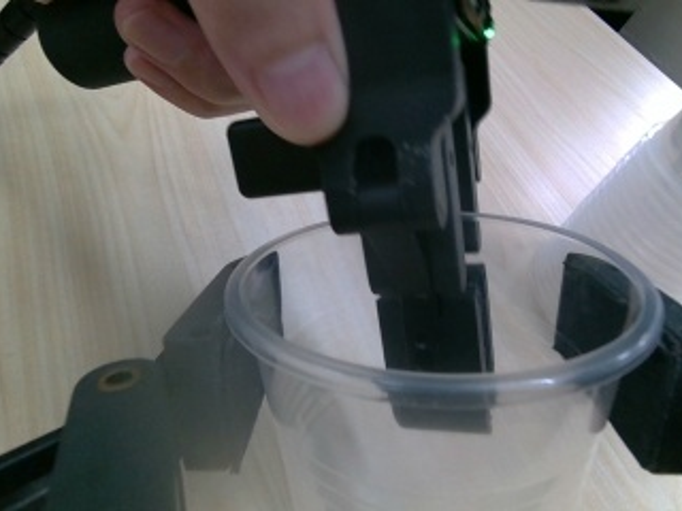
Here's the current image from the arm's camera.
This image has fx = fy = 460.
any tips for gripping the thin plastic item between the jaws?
squeeze gently, it can crush
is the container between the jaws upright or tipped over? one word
upright
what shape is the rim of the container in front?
round, a circular ring
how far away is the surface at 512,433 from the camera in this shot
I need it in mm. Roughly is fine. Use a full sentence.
From the lens, the surface at 512,433 is about 62 mm away.
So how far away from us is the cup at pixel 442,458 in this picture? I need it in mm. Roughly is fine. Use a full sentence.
The distance from the camera to the cup at pixel 442,458 is 64 mm.
